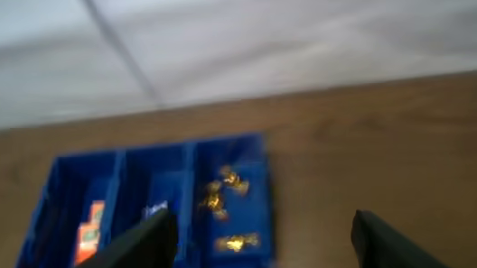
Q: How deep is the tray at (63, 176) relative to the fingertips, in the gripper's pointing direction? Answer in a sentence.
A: The along-axis distance from the fingertips to the tray at (63, 176) works out to 237mm.
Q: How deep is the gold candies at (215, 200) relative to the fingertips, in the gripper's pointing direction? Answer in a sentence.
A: The along-axis distance from the fingertips to the gold candies at (215, 200) works out to 241mm.
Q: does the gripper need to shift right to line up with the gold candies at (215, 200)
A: No
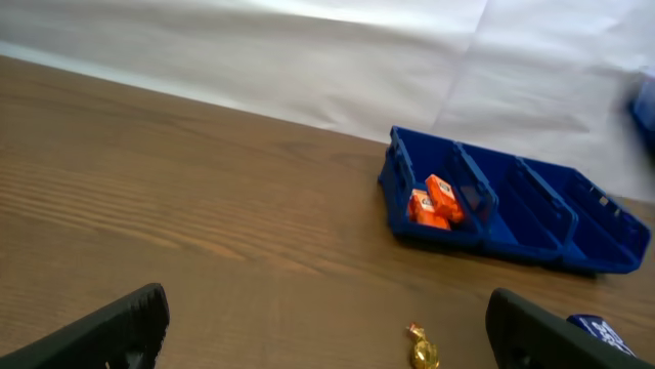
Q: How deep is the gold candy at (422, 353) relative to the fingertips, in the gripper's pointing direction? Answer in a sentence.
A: The along-axis distance from the fingertips to the gold candy at (422, 353) works out to 111mm.
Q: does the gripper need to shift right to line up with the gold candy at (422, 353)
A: Yes
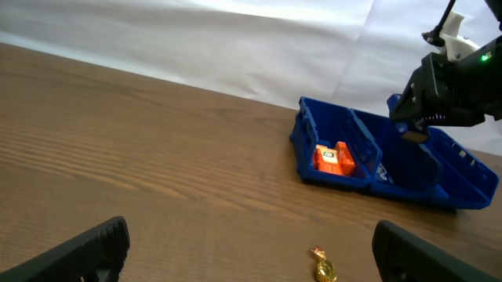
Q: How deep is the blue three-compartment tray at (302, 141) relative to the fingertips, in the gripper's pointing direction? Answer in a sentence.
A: The along-axis distance from the fingertips to the blue three-compartment tray at (302, 141) works out to 311mm.
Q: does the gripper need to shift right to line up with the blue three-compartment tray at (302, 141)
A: Yes
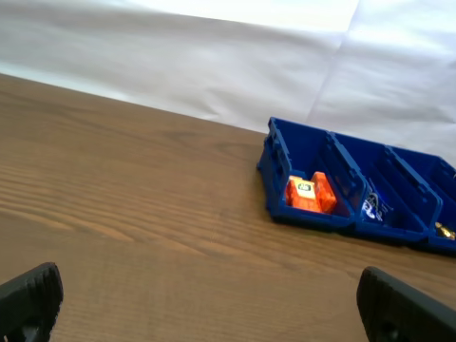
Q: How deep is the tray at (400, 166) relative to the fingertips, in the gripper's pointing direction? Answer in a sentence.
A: The along-axis distance from the fingertips to the tray at (400, 166) works out to 343mm.
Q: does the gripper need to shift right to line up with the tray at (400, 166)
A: Yes
